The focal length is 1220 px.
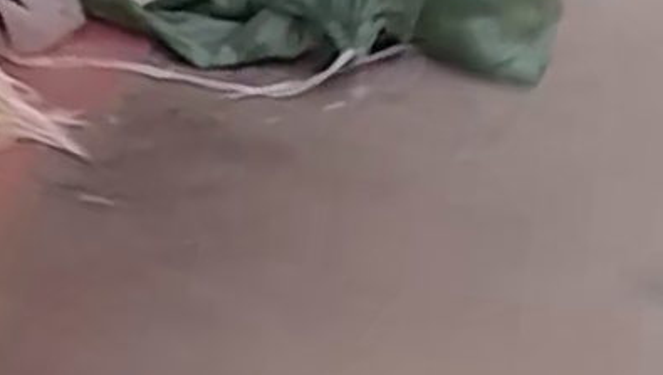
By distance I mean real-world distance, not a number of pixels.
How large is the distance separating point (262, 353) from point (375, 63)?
0.586 m

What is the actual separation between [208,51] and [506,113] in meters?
0.473

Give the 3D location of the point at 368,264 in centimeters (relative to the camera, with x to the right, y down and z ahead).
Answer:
(4.8, 10.1, 158.9)

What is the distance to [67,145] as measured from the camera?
1636 mm

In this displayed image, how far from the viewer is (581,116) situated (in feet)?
5.616

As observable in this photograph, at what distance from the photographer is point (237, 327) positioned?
4.424ft

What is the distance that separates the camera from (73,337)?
1365 millimetres

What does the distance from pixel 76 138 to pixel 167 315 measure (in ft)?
1.207

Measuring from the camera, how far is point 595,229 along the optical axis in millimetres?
1587

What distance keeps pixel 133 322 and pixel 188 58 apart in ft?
2.014

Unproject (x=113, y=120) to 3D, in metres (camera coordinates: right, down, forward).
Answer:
(-0.304, -0.094, 1.709)

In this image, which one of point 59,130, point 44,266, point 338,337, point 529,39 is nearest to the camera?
point 338,337

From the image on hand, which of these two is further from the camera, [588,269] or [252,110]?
[252,110]

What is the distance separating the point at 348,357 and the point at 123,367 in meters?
0.243

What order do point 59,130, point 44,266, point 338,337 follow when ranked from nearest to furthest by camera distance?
point 338,337, point 44,266, point 59,130

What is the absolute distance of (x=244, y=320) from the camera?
1.357 m

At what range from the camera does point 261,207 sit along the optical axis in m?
1.538

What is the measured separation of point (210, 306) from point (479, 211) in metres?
0.416

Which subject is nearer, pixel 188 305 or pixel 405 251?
pixel 188 305

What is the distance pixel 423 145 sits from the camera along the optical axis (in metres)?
1.661

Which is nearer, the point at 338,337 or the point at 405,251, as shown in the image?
the point at 338,337

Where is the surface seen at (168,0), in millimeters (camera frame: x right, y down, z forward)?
(-258, -296, 1939)

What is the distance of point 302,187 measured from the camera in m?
1.575
